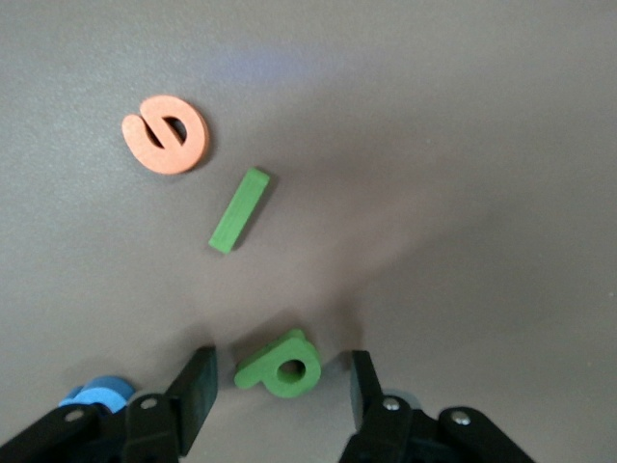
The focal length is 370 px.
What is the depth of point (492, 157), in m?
0.141
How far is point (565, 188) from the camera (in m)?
0.145
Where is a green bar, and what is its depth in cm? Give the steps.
Position in the image: (254, 183)
Edge pixels: (218, 250), (260, 172)
Size in pixels = √((260 - 218)² + (250 - 172)²) = 89 px
Actual size ≈ 3.2 cm
Depth = focal length × actual size / size in pixels = 370 × 3.2 / 89 = 13.3 cm
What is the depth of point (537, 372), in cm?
16.5
